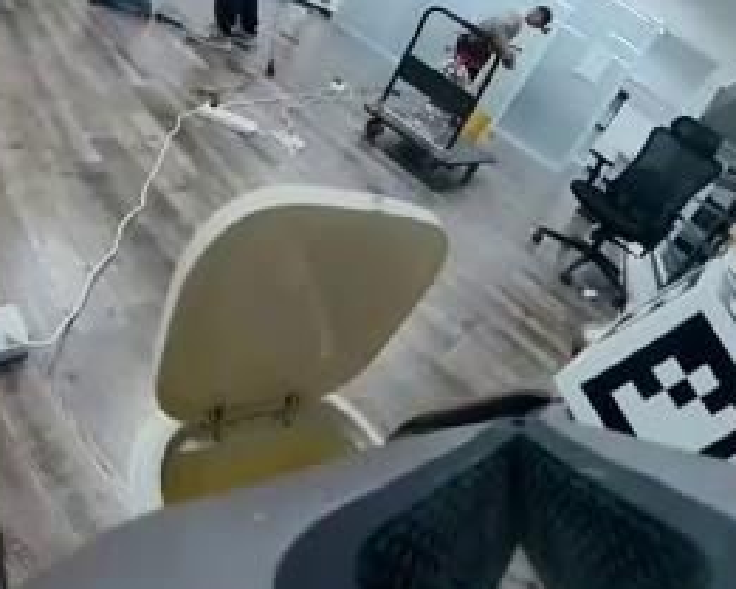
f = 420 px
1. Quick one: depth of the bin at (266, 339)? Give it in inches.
I'd say 12.4 inches.
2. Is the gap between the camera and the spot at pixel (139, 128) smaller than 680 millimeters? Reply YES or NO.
NO.
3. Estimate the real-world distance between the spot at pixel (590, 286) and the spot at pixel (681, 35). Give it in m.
4.137 meters
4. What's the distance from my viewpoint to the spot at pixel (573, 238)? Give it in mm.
Around 2230 millimeters.
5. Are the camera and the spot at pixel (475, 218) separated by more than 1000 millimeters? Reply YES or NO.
YES.
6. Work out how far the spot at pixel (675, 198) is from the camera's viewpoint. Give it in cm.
Estimated at 190.9 centimeters.
